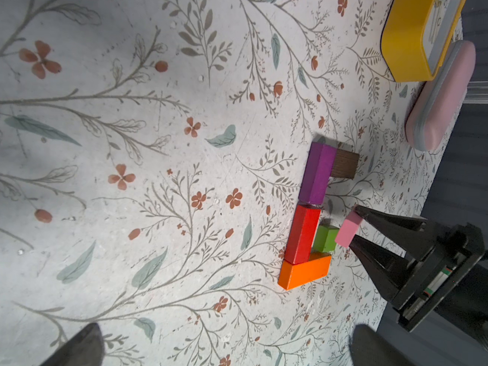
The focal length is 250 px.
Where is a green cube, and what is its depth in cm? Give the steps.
Pixel: (325, 238)
Opposite edges: (322, 252), (328, 224)
Span in the image = sqrt((328 - 322)^2 + (252 - 224)^2) = 29 px
Real span ≈ 3.3 cm
Distance = focal length * real span / span in the image = 250 * 3.3 / 29 = 28.4 cm
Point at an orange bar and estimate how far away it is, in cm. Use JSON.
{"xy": [303, 274], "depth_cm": 28.7}
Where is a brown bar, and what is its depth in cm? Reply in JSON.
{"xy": [345, 165], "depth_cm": 28.5}
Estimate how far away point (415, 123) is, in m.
0.39
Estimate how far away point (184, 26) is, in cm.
14.7
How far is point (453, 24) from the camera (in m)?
0.32
